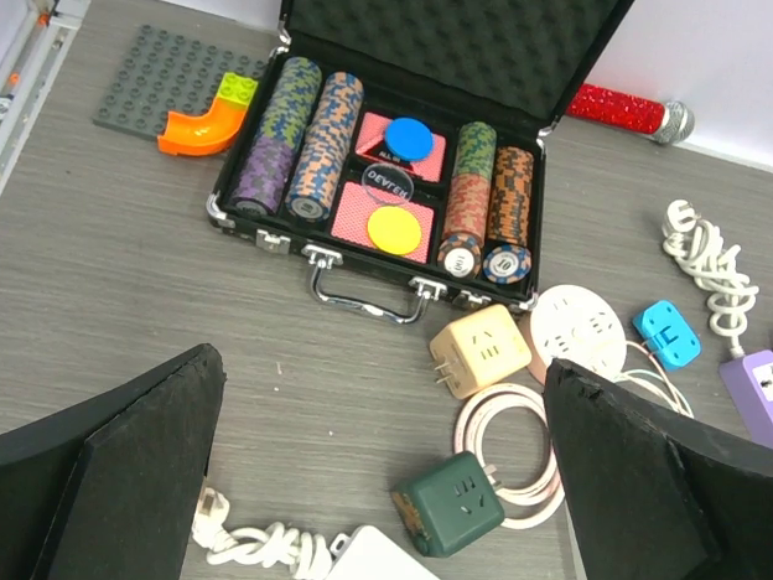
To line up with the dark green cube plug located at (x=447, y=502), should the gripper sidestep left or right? right
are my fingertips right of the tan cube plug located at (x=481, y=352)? no
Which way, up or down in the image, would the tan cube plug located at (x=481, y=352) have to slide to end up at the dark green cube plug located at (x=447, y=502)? down
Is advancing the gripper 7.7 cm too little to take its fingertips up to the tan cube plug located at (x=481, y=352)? yes
